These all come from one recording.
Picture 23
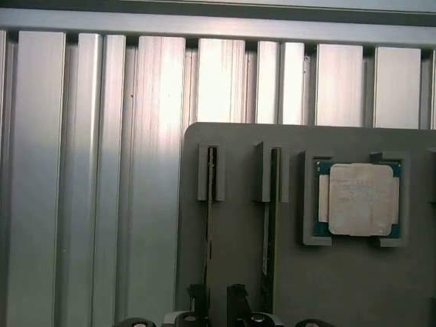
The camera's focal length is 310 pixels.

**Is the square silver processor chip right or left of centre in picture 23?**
right

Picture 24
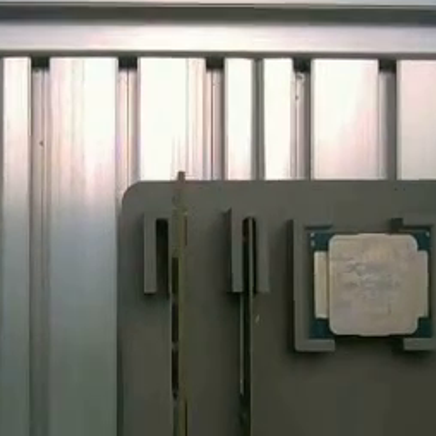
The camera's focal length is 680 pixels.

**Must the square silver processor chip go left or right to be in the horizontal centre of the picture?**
left

